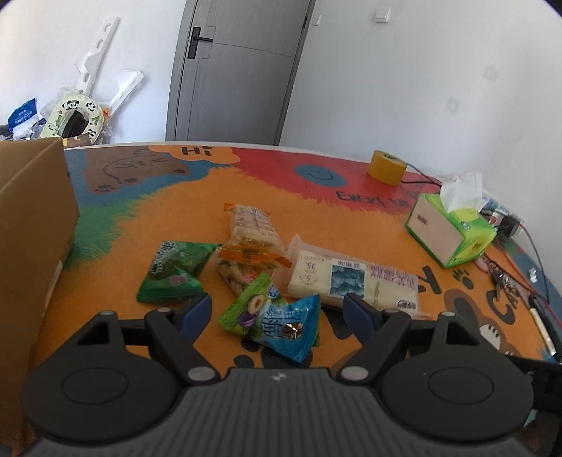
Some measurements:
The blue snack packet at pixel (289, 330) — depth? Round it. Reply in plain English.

It's 15cm away.

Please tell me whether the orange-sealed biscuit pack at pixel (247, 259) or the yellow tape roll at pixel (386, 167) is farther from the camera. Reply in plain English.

The yellow tape roll is more distant.

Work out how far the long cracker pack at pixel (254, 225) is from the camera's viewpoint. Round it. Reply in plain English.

Somewhere near 21cm.

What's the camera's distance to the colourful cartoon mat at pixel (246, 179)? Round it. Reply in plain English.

36cm, roughly.

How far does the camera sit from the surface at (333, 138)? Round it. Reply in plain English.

Around 132cm.

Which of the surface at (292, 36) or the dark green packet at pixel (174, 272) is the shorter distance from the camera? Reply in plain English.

That would be the dark green packet at pixel (174, 272).

